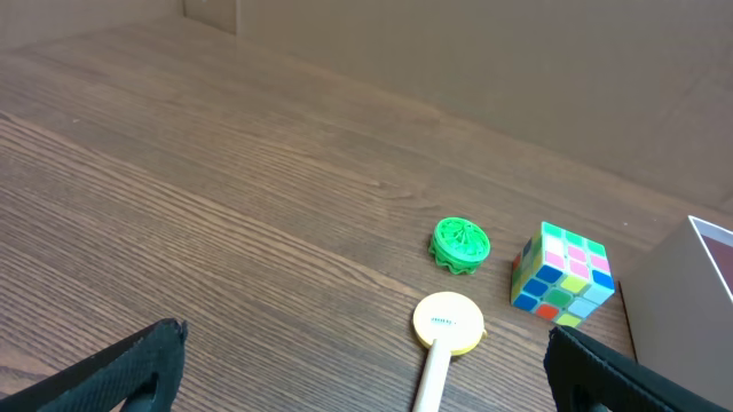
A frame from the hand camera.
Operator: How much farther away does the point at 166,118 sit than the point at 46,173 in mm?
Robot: around 99 mm
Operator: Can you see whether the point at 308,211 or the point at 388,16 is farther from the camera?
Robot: the point at 388,16
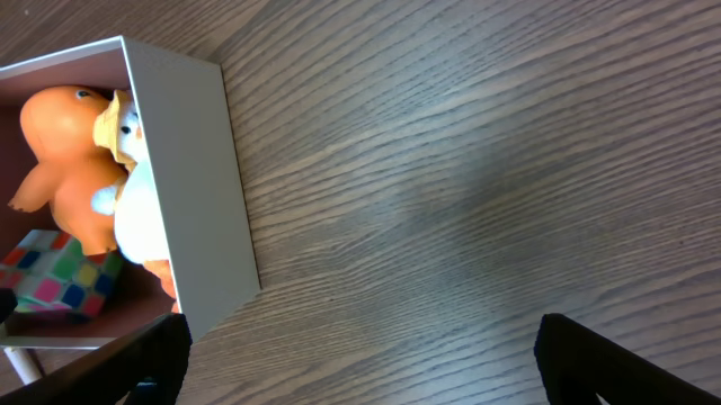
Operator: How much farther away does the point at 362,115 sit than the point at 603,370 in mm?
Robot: around 199 mm
